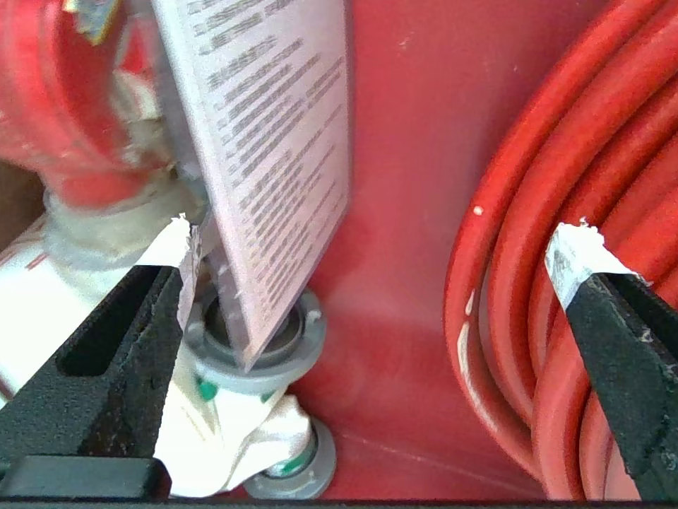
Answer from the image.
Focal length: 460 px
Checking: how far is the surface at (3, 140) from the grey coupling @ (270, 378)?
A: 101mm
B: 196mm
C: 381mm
B
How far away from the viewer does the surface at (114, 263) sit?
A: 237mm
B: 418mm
A
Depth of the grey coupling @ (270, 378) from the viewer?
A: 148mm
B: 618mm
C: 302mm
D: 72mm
C
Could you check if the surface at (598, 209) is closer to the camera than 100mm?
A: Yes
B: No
B
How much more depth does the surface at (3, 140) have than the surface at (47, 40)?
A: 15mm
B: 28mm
B
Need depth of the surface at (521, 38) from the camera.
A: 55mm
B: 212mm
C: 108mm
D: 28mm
B
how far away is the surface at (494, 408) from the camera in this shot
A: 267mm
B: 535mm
A
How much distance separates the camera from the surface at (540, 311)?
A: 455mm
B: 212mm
B
